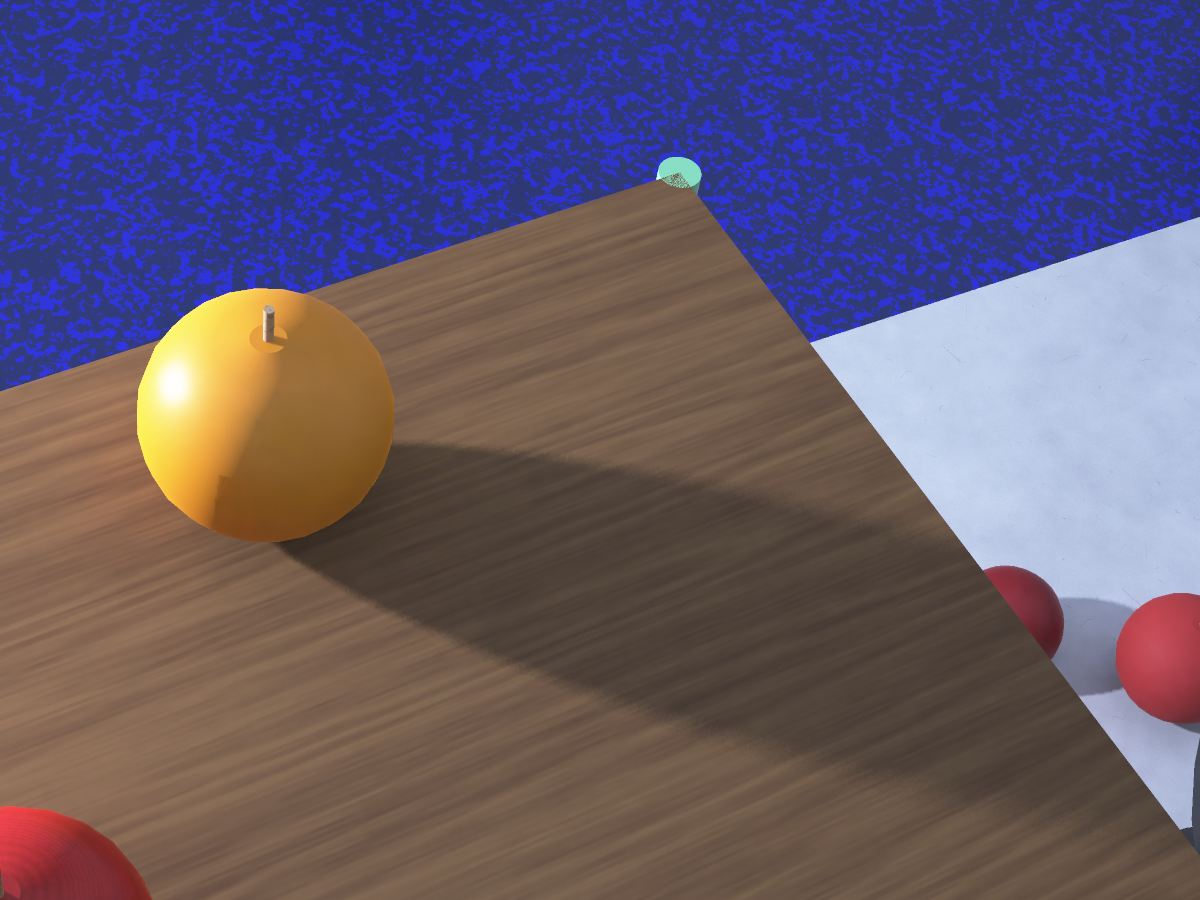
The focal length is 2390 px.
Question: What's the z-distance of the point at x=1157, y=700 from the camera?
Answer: ~116.2 centimeters

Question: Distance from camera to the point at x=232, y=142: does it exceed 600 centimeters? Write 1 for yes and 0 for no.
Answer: 0

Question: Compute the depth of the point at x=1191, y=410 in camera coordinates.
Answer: ~132.5 centimeters

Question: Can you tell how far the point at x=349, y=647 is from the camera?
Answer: ~56.6 centimeters

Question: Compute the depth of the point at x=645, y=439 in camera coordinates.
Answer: ~61.6 centimeters

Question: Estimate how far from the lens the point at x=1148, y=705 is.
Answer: ~116.9 centimeters

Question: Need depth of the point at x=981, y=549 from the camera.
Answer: ~124.7 centimeters

